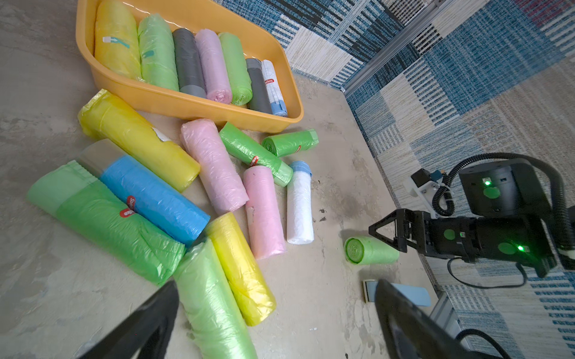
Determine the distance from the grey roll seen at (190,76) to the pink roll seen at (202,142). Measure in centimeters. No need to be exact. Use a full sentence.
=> The estimated distance from the pink roll seen at (202,142) to the grey roll seen at (190,76) is 11 centimeters.
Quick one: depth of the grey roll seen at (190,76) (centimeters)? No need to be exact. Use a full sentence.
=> From the lens, the grey roll seen at (190,76) is about 31 centimeters away.
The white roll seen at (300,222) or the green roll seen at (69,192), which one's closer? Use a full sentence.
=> Of the green roll seen at (69,192) and the white roll seen at (300,222), the one in front from the camera's view is the green roll.
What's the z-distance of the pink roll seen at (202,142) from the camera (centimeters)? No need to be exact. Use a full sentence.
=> The pink roll seen at (202,142) is at a depth of 29 centimeters.
